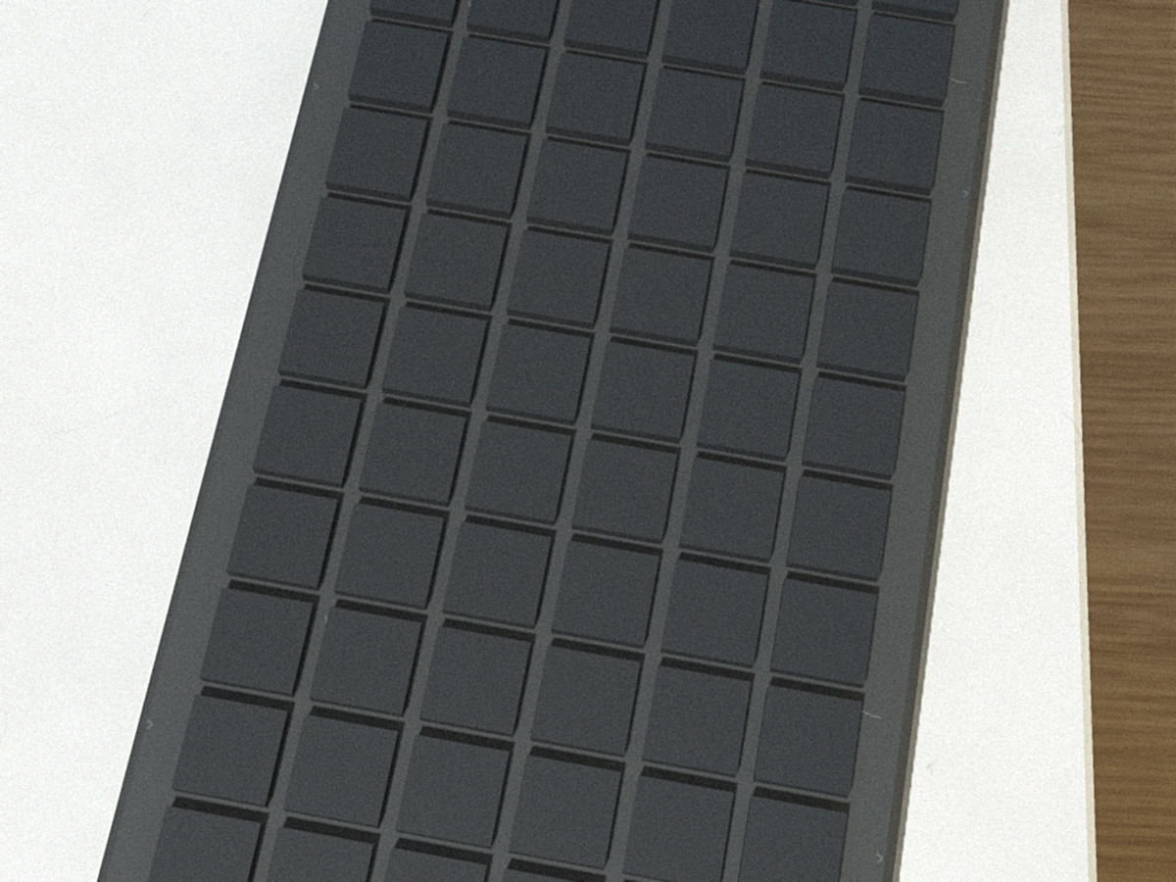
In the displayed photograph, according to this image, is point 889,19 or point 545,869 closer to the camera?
point 545,869

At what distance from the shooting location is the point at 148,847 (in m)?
0.32

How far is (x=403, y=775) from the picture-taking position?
32.5 centimetres

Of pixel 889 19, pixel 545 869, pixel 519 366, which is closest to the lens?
pixel 545 869

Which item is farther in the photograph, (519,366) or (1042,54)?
(1042,54)

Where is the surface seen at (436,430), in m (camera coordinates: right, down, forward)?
(-0.027, -0.002, 0.343)

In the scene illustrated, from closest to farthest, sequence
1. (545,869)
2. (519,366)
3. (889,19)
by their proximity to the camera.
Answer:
(545,869) → (519,366) → (889,19)

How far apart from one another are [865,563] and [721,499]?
0.03m

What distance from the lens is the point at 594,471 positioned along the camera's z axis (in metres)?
0.34

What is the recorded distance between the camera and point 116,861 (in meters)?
0.32

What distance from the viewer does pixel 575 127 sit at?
0.36m

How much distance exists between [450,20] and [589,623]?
0.12 m

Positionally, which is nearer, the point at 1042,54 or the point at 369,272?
the point at 369,272

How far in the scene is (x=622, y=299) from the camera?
35.1 cm

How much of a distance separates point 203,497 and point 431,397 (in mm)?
44

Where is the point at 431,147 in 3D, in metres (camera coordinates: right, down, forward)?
(-0.029, -0.055, 0.365)

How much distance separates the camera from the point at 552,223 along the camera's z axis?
35.8 centimetres

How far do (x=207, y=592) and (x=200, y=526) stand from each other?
12 mm

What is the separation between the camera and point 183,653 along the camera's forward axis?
1.089ft

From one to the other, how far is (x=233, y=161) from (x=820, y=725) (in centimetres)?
15.9

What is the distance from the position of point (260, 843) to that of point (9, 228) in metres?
0.13

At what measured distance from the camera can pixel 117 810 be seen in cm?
32.4

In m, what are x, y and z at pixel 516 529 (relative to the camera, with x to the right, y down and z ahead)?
(-0.012, 0.016, 0.340)
